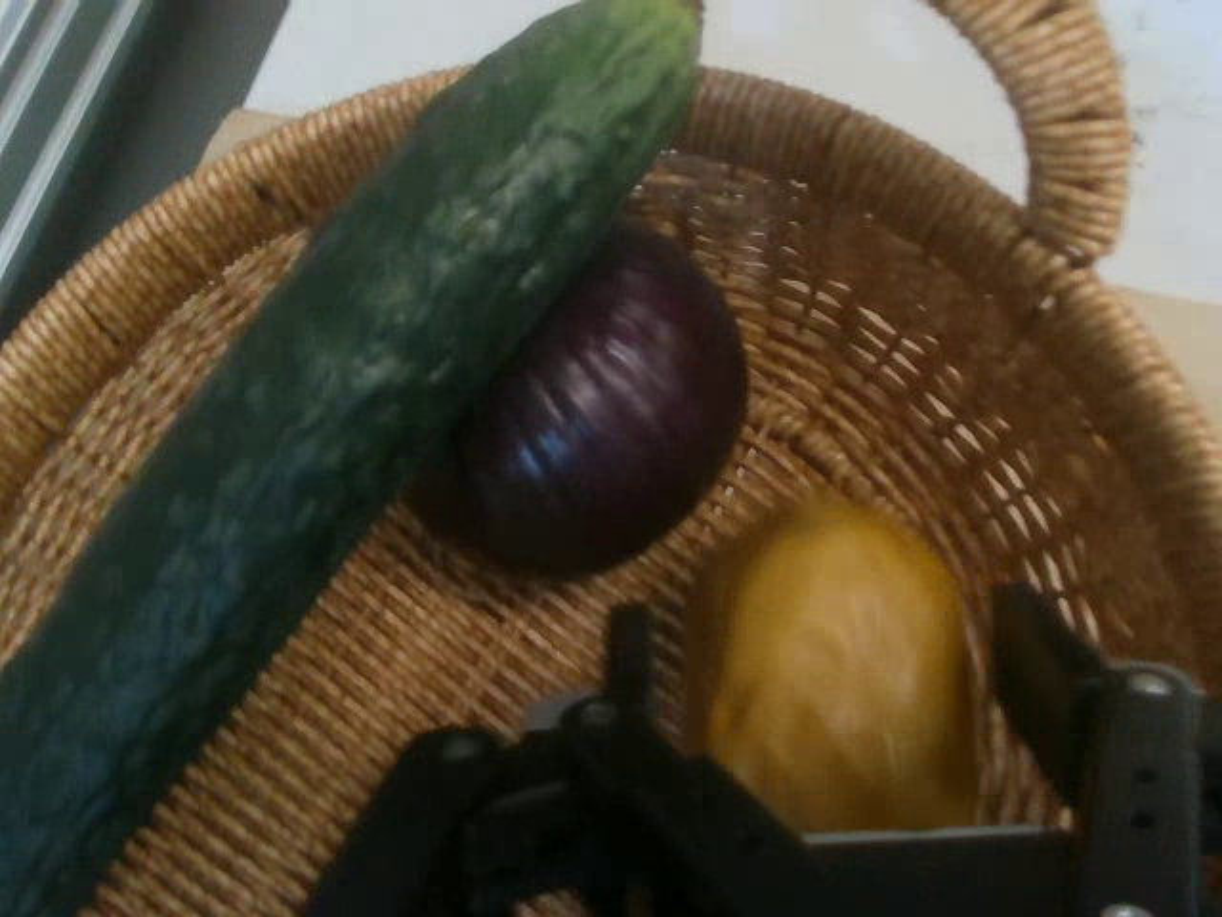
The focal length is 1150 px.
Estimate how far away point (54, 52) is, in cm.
46.2
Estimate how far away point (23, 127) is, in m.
0.456
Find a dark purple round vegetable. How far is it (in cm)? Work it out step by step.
Pixel: (600, 430)
Edges: (499, 564), (715, 286)
Span in pixels = sqrt((715 - 499)^2 + (564 - 286)^2) = 352 px
True span: about 7.4 cm
Depth = focal length * true span / span in pixels = 1150 * 7.4 / 352 = 24.2 cm
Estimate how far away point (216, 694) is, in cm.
20.0
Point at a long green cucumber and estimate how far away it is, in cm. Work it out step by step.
Pixel: (327, 438)
Edges: (221, 363), (392, 497)
Span in pixels = sqrt((392 - 221)^2 + (497 - 363)^2) = 217 px
True span: about 3.7 cm
Depth = focal length * true span / span in pixels = 1150 * 3.7 / 217 = 19.6 cm
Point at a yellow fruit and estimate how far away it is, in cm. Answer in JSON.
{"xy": [841, 660], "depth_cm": 19.9}
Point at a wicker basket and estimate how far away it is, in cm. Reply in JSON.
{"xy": [898, 365], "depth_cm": 26.0}
